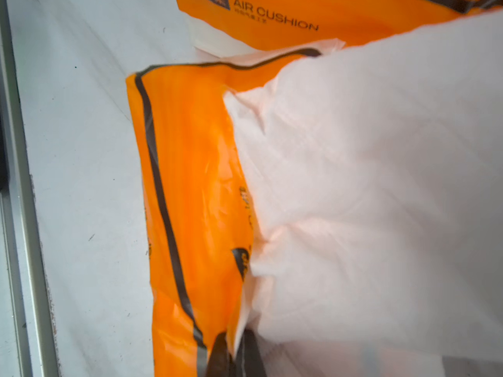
The fingertips will meet the orange tissue pack at (335, 2) after a gripper-frame move of four centimetres to the right, eleven centimetres up and six centimetres forward.
